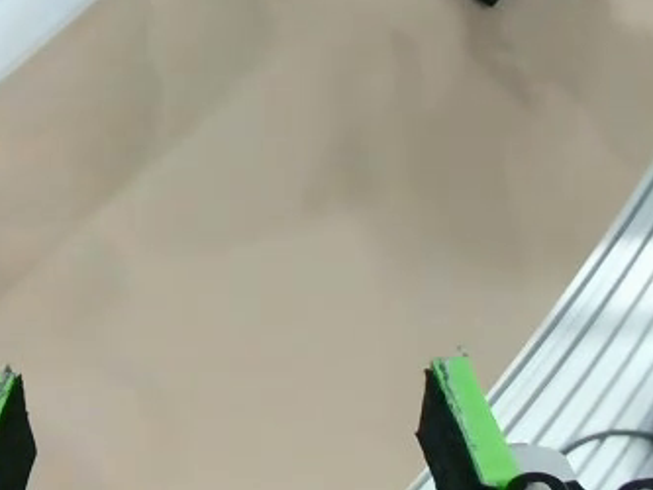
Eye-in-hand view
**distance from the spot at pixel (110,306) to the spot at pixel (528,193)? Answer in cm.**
Approx. 29.8 centimeters.

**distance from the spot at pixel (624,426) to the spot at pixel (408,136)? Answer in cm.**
Approx. 38.7 centimeters.

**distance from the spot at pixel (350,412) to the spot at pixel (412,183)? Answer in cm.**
Approx. 15.7 centimeters.

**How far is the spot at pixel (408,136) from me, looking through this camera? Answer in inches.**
Approx. 19.1 inches.

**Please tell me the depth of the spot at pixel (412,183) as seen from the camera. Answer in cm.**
Approx. 47.8 centimeters.

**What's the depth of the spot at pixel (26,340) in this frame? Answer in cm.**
Approx. 39.6 centimeters.

